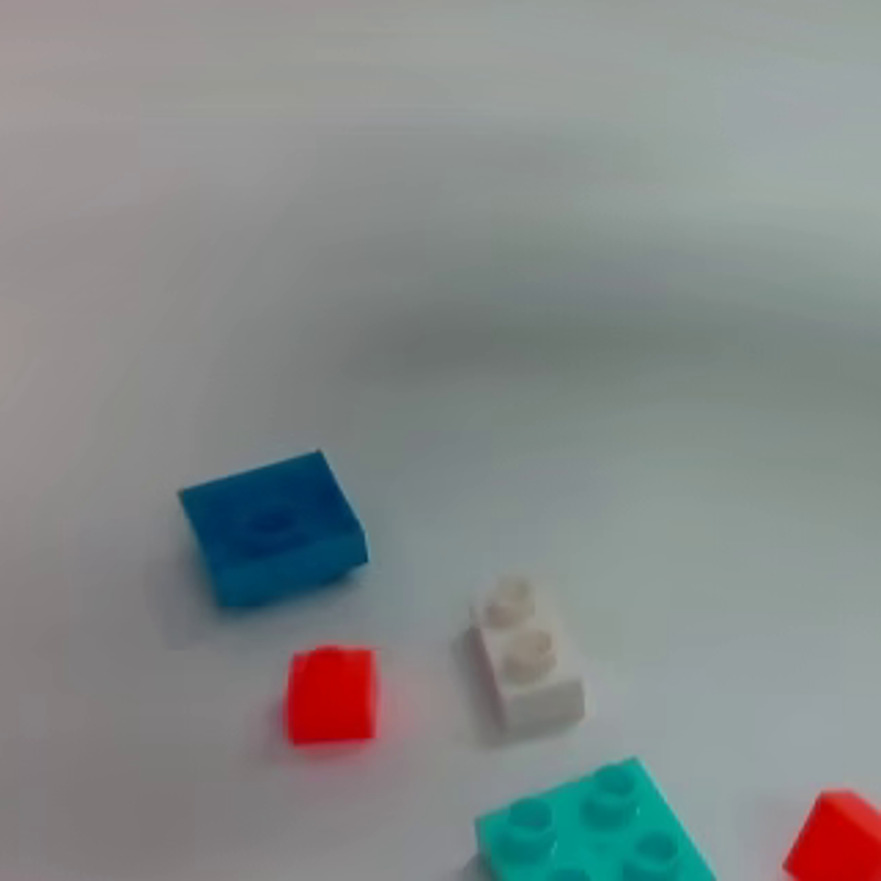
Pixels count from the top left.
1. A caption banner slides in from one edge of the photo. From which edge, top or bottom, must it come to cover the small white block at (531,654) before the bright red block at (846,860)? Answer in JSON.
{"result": "top"}
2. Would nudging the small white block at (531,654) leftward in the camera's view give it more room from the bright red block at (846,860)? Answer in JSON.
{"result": "yes"}
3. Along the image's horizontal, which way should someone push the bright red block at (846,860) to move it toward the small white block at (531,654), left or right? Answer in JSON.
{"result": "left"}
